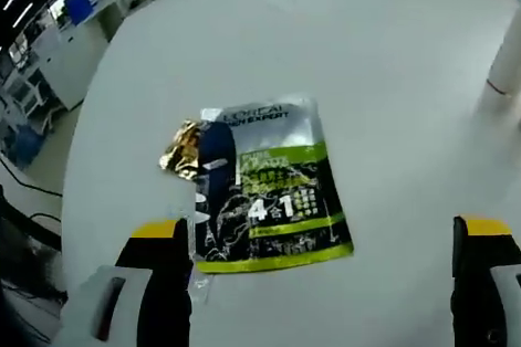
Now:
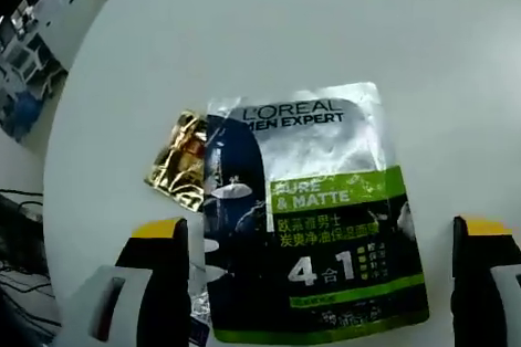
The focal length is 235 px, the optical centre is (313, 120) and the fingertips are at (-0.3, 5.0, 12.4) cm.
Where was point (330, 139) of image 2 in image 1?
[278, 128]
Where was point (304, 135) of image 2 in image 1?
[262, 126]
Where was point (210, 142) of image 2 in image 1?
[202, 136]
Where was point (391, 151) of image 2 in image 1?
[320, 133]
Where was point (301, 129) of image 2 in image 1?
[260, 123]
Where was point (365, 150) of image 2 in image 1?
[301, 133]
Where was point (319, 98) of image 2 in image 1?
[273, 104]
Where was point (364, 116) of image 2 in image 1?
[301, 113]
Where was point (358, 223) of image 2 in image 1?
[294, 176]
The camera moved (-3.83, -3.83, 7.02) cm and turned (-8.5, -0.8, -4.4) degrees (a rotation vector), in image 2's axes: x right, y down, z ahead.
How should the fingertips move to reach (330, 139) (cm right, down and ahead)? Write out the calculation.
Match in image 1: (278, 128)
Lens distortion: small
Corrected for the turn = (278, 128) rotated by (8.5, 0.8, 4.4) degrees = (282, 90)
Parallax in y = 90 - 139 = -49 px
Pixels from centre = 90 - 120 = -30 px
Depth = (focal length * move down - pixels from centre * move ahead) / parallax = (235 * (-3.83) - (-30) * 7.02) / (-49) = (-900.05 - (-210.6)) / (-49) = -689.45 / (-49) = 14.1 cm
Right of the camera = (x - centre x) * depth / focal length = (330 - 313) * 14.1 / 235 = 1.0 cm
Down from the camera = (y - centre y) * depth / focal length = (139 - 120) * 14.1 / 235 = 1.1 cm
Offset = (right, down, depth) - fingertips = (1.0, 1.1, 14.1) - (-0.3, 5.0, 12.4) = (1.3, -3.9, 1.7) cm
Between the fingers? no
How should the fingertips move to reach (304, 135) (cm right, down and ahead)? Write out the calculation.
Match in image 1: (262, 126)
Lens distortion: small
Corrected for the turn = (262, 126) rotated by (8.5, 0.8, 4.4) degrees = (266, 87)
Parallax in y = 87 - 135 = -48 px
Pixels from centre = 87 - 120 = -33 px
Depth = (focal length * move down - pixels from centre * move ahead) / parallax = (235 * (-3.83) - (-33) * 7.02) / (-48) = (-900.05 - (-231.66)) / (-48) = -668.39 / (-48) = 13.9 cm
Right of the camera = (x - centre x) * depth / focal length = (304 - 313) * 13.9 / 235 = -0.5 cm
Down from the camera = (y - centre y) * depth / focal length = (135 - 120) * 13.9 / 235 = 0.9 cm
Offset = (right, down, depth) - fingertips = (-0.5, 0.9, 13.9) - (-0.3, 5.0, 12.4) = (-0.2, -4.1, 1.5) cm
Between the fingers? no
